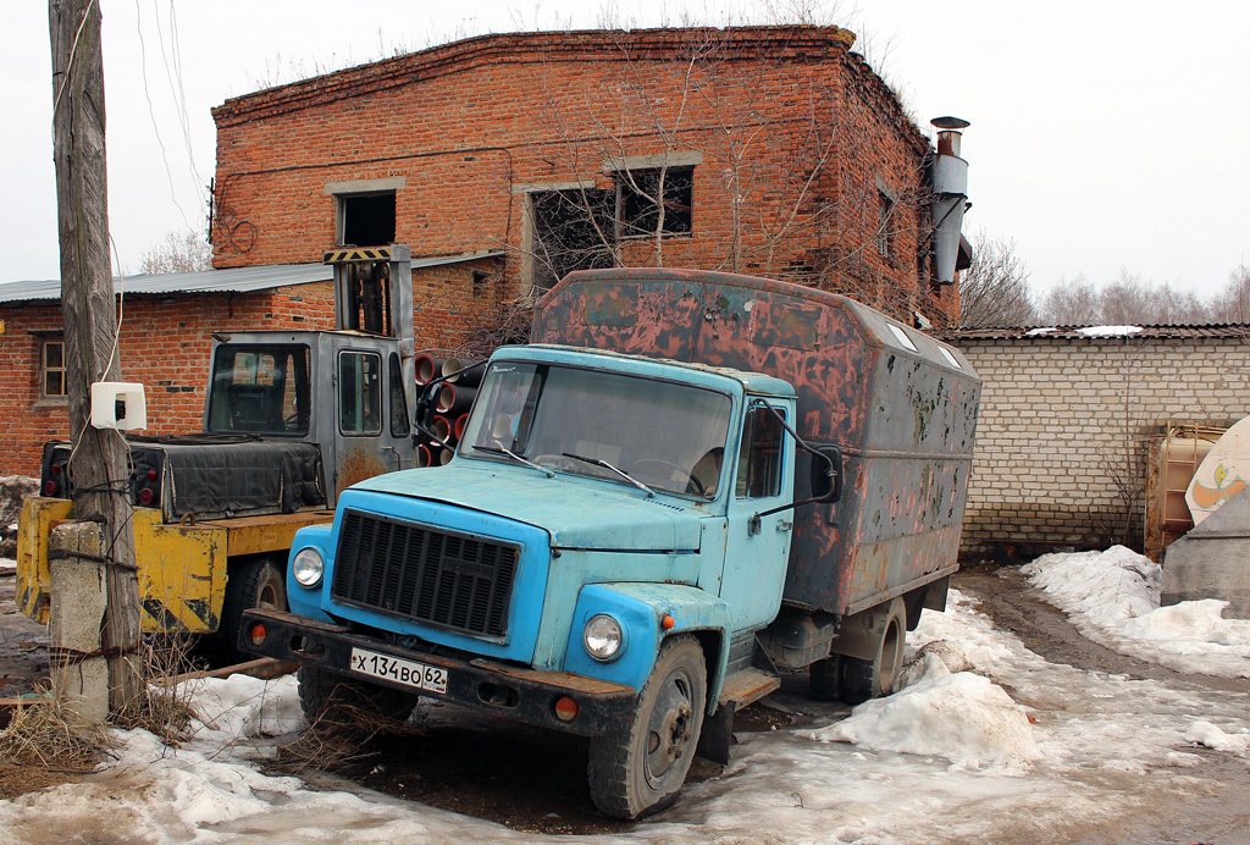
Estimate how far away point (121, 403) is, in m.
5.047
